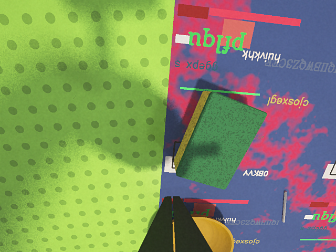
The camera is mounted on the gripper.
Which of the spot at pixel x=316, y=145 and the sponge at x=216, y=139 is at the front, depth-wise?
The sponge at x=216, y=139
Verify: the spot at pixel x=103, y=238 has smaller depth from the camera than the spot at pixel x=290, y=10. Return a boolean.
False
Camera-to-spot at pixel x=131, y=173 range?
Roughly 0.162 m
In three-dimensional space, how far apart are the spot at pixel x=187, y=186 and the sponge at x=216, y=139?
Roughly 0.080 m
Is the spot at pixel x=67, y=135 less than 0.07 m out from the lens? Return a boolean.
False
Compute the depth of the spot at pixel x=187, y=186 in camera coordinates.
Roughly 0.171 m
what depth is the spot at pixel x=116, y=217 at
Roughly 0.179 m
